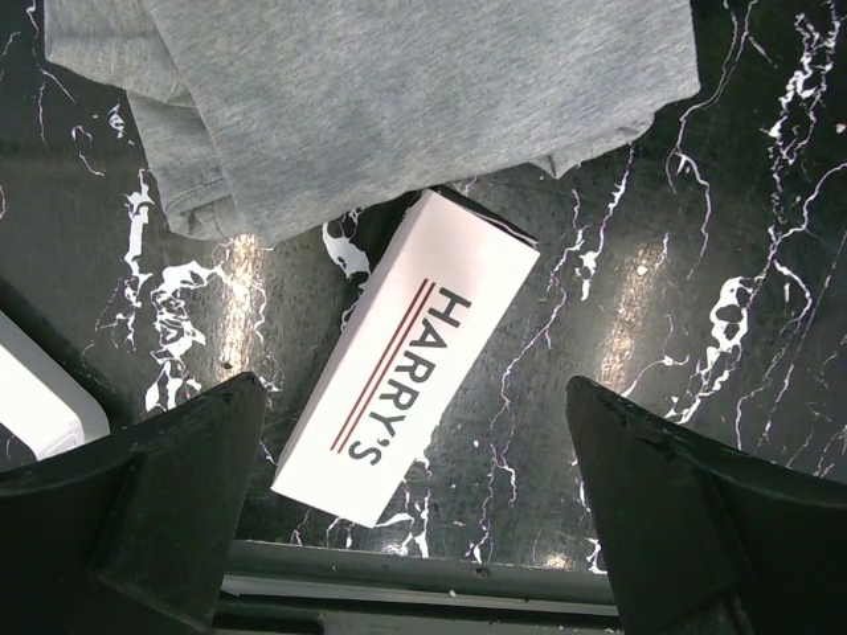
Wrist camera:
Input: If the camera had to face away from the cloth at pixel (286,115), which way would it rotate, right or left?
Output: Right.
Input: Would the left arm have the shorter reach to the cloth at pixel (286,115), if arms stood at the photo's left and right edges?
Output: Yes.
